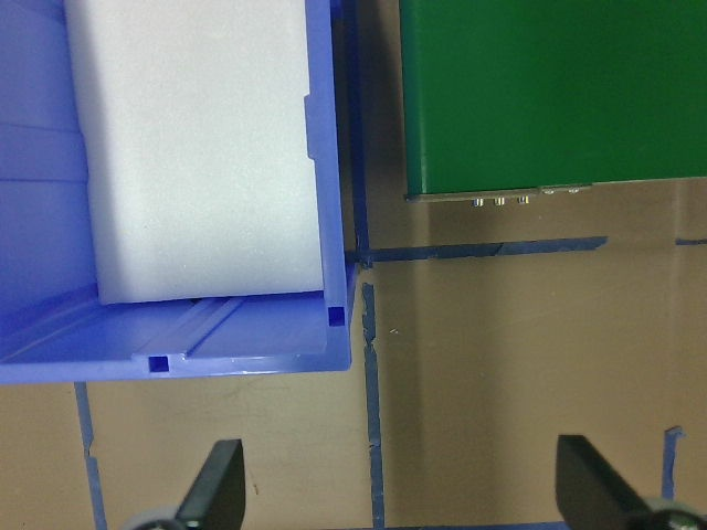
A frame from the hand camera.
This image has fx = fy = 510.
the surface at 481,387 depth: 41 cm
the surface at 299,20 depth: 34 cm
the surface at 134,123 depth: 35 cm
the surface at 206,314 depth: 35 cm
